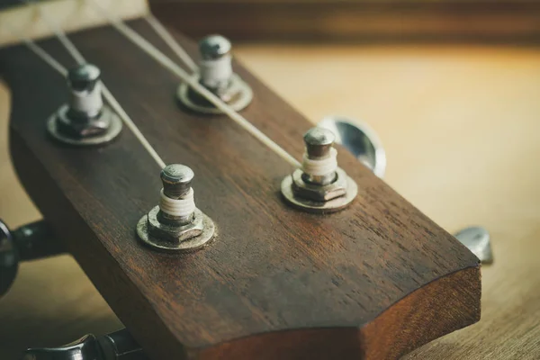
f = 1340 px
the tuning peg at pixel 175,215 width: 0.013 meters.
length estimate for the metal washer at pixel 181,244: 0.014 meters.
